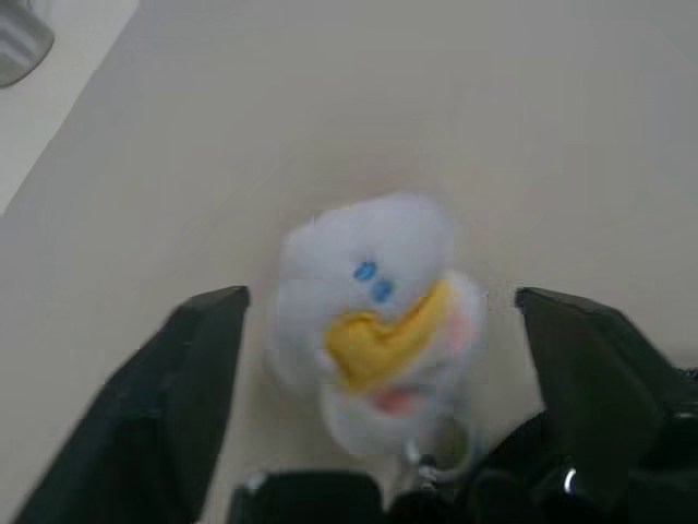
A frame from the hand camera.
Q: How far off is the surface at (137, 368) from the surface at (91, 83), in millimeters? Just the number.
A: 390
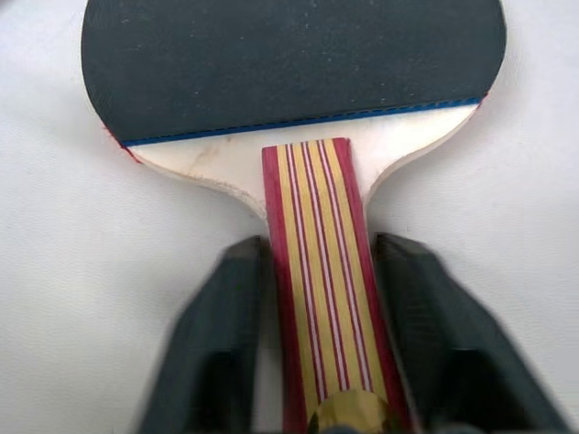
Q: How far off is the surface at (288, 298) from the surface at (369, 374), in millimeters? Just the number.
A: 23
